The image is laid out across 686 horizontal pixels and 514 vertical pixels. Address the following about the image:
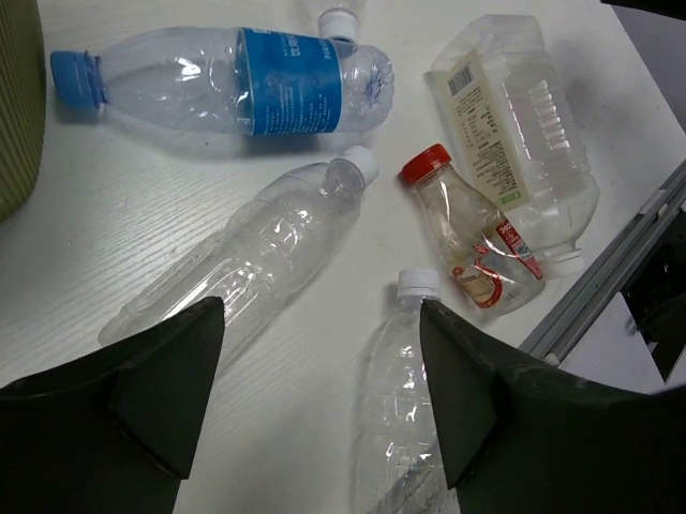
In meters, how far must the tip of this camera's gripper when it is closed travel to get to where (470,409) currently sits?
0.069

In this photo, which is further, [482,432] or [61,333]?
[61,333]

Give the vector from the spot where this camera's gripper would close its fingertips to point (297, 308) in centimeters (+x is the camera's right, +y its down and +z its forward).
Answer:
(-2.2, 1.8, 15.5)

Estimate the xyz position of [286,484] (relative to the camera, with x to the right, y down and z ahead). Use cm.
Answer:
(-3.2, 14.7, 27.6)

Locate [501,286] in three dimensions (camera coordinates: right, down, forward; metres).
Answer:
(0.132, 0.020, 0.333)

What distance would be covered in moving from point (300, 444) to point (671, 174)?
60.8cm

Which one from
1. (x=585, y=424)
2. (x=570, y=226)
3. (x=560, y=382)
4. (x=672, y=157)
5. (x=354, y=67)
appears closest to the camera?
(x=585, y=424)

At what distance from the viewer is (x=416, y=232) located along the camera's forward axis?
36.3 cm

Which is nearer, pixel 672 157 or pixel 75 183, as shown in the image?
pixel 75 183

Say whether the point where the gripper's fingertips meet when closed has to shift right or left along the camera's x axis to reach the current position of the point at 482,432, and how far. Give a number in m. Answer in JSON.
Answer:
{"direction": "right", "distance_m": 0.035}

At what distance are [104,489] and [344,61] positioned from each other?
0.295m

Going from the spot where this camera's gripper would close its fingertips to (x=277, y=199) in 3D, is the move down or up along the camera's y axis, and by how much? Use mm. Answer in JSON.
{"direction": "up", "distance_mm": 63}

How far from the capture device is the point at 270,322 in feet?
0.964

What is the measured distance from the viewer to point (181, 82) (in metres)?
0.268

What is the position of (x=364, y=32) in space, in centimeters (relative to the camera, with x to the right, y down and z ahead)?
(2.8, -21.2, 38.7)

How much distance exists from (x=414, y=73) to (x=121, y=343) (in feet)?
1.262

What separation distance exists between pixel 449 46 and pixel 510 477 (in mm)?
388

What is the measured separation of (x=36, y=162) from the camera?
24.9 cm

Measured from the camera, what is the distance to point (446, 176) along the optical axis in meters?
0.344

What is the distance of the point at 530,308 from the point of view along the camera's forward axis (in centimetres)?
40.1

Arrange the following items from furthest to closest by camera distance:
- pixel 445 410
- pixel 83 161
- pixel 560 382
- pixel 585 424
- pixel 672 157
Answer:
pixel 672 157
pixel 83 161
pixel 445 410
pixel 560 382
pixel 585 424

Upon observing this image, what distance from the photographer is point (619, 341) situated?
1.440 ft

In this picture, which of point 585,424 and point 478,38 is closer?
point 585,424

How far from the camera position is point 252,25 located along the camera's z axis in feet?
1.112

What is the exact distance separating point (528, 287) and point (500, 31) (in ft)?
0.702

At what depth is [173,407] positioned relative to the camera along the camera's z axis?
0.107 metres

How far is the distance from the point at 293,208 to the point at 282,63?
10.0cm
